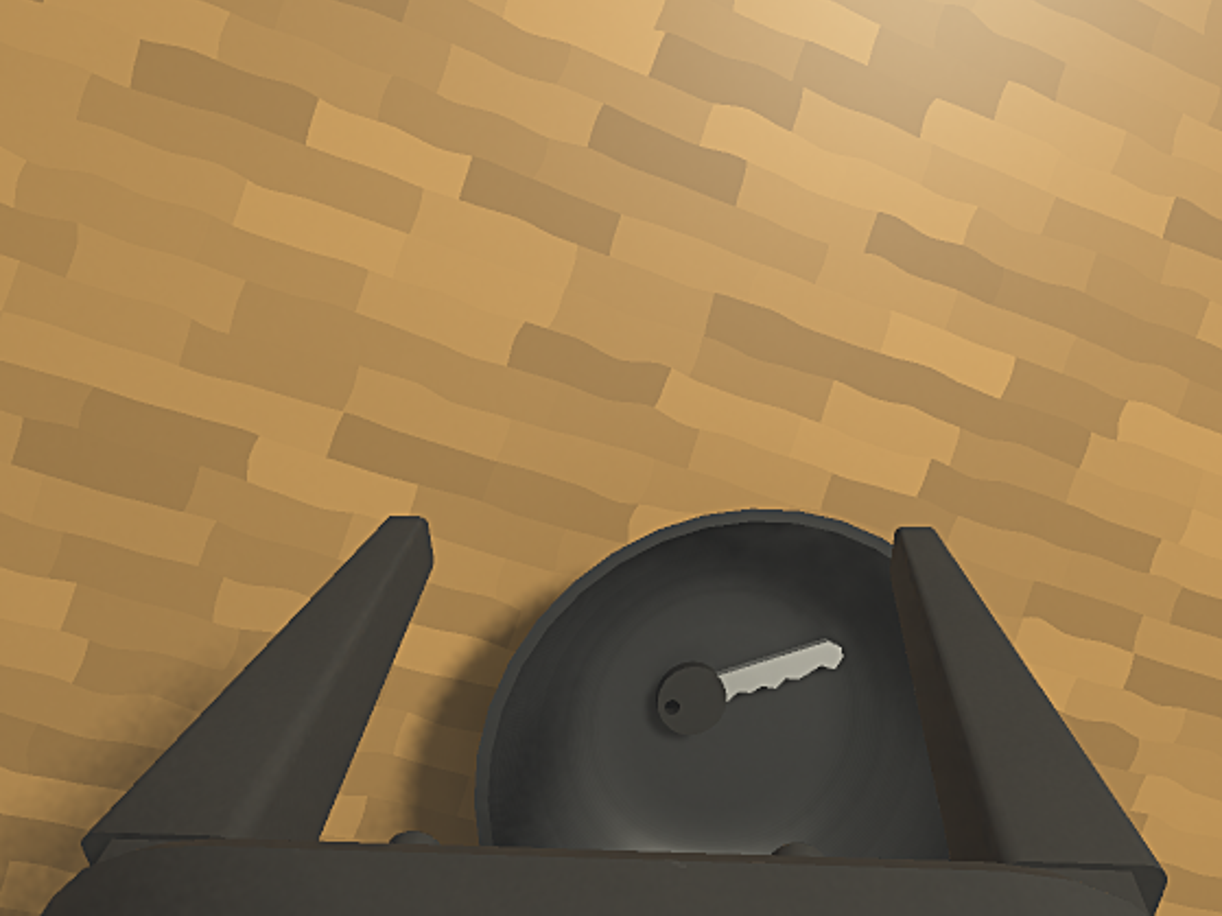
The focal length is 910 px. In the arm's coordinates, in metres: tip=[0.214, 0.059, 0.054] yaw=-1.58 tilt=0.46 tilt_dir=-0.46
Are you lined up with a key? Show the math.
Key: pixel (718, 687)
Spot straight below the gripper: (610, 454)
Offset right in the picture: about 0.029 m
Offset up in the picture: about -0.062 m
Picture right, in the arm's axes = (cos(yaw), sin(yaw)) = (cos(-1.58), sin(-1.58)) = (-0.009, -1.000)
Picture up, in the arm's axes = (-sin(yaw), cos(yaw)) = (1.000, -0.009)
Move = offset right * picture right + offset up * picture up = 0.029 * (-0.009, -1.000) + (-0.062) * (1.000, -0.009) = (-0.062, -0.028) m
New position = tip + move = (0.214, 0.059) + (-0.062, -0.028) = (0.152, 0.031) m
Distance to move = sqrt((-0.062)^2 + (-0.028)^2) = 0.068 m
Lined up (within 0.02 m)? 0.068 >= 0.02, so no
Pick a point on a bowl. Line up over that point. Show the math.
Bowl: pixel (766, 748)
Spot straight below the gripper: (610, 454)
Offset right in the picture: about 0.043 m
Offset up in the picture: about -0.082 m
Picture right, in the arm's axes = (cos(yaw), sin(yaw)) = (cos(-1.58), sin(-1.58)) = (-0.009, -1.000)
Picture up, in the arm's axes = (-sin(yaw), cos(yaw)) = (1.000, -0.009)
Move = offset right * picture right + offset up * picture up = 0.043 * (-0.009, -1.000) + (-0.082) * (1.000, -0.009) = (-0.082, -0.042) m
New position = tip + move = (0.214, 0.059) + (-0.082, -0.042) = (0.132, 0.017) m
Distance to move = sqrt((-0.082)^2 + (-0.042)^2) = 0.092 m
Already lined up (within 0.02 m)? 0.092 >= 0.02, so no
